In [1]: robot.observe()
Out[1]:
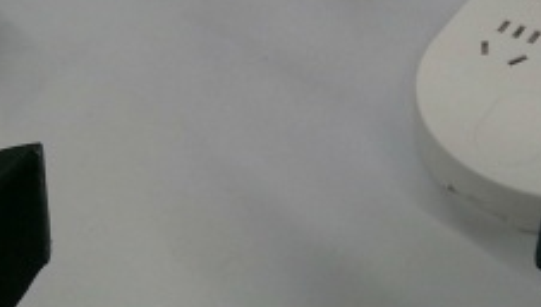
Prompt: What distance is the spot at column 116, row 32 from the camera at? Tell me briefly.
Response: 32.3 centimeters.

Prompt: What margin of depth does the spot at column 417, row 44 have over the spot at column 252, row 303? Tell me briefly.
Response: 5.0 centimeters behind.

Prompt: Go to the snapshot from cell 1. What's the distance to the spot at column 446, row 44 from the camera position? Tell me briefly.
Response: The depth is 22.1 centimeters.

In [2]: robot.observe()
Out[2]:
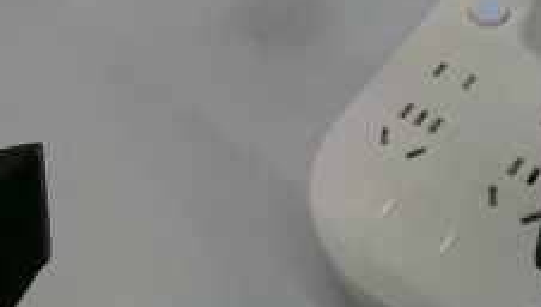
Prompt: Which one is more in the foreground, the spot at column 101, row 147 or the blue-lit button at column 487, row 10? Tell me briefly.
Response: Looks like the blue-lit button at column 487, row 10.

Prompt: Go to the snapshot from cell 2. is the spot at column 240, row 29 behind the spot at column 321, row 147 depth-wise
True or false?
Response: True

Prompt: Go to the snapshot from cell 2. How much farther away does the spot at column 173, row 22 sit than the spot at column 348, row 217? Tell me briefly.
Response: The spot at column 173, row 22 sits 11.2 centimeters further back.

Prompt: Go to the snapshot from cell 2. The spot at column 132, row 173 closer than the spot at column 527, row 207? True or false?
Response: False

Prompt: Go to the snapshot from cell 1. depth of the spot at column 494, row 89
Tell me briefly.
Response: Depth: 20.4 centimeters.

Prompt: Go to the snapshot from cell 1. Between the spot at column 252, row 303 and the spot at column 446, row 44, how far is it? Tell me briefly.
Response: My estimate is 13.3 centimeters.

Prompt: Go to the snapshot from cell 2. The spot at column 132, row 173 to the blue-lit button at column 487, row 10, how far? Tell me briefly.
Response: Roughly 17.7 centimeters.

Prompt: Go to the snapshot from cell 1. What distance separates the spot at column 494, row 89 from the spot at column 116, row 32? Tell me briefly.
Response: It's about 22.5 centimeters.

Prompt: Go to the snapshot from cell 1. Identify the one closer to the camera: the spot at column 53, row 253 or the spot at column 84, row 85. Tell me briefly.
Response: The spot at column 53, row 253 is closer.

